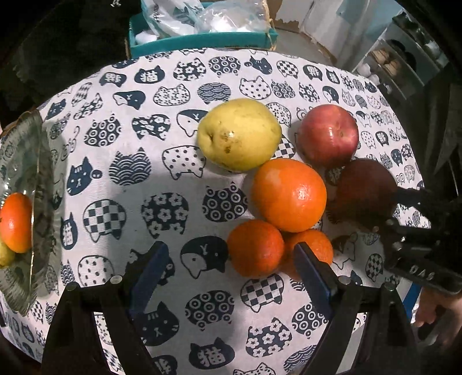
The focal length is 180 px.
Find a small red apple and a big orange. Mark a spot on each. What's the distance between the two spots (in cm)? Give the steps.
Small red apple: pixel (328, 137), depth ≈ 14.2 cm
Big orange: pixel (289, 194), depth ≈ 11.3 cm
Offset in the image plane ≈ 7.5 cm
Depth offset = 14.2 - 11.3 = 2.9 cm
Total distance = √(offset in the image plane² + depth offset²) = √(7.5² + 2.9²) = 8.0 cm
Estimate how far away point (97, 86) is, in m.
0.139
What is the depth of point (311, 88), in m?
0.223
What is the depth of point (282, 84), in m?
0.210
